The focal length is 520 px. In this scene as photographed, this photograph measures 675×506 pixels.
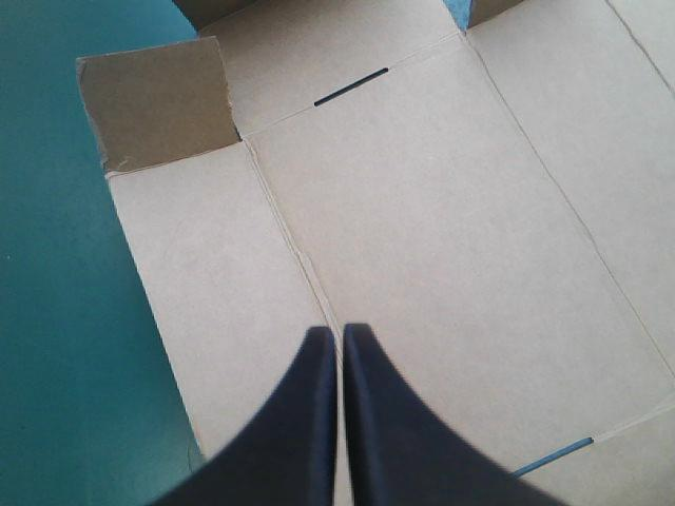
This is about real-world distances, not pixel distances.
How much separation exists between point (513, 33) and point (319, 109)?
5.86 inches

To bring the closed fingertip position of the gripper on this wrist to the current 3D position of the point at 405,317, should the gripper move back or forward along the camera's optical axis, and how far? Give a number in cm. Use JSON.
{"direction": "forward", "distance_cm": 22.2}

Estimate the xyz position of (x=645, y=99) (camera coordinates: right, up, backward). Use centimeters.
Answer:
(20.9, 8.5, -35.2)

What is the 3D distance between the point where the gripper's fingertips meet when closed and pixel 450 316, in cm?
23.2

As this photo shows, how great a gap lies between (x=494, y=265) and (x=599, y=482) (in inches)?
5.43

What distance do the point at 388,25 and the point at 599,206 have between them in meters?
0.197

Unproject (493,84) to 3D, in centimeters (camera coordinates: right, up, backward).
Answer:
(11.3, 10.1, -37.0)

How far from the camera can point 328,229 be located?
36.3cm

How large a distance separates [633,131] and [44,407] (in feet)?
1.438

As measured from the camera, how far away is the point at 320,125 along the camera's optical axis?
1.251 ft

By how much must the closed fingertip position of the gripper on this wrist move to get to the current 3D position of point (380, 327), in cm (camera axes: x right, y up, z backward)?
(2.9, -3.5, -22.3)

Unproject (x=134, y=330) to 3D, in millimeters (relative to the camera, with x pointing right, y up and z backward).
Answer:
(-138, -72, -365)

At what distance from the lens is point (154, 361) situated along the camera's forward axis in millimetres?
358

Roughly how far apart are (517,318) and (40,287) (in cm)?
33.2

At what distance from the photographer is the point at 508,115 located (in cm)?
36.3

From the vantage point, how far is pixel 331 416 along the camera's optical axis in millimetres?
87

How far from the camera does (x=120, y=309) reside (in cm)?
37.0

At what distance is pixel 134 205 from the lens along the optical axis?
1.143 ft

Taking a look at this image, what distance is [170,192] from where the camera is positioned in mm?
359

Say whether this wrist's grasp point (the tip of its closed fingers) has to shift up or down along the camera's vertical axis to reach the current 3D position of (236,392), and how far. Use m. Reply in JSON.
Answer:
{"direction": "down", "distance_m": 0.069}

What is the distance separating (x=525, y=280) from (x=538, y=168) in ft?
0.253

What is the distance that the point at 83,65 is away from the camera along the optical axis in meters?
0.294
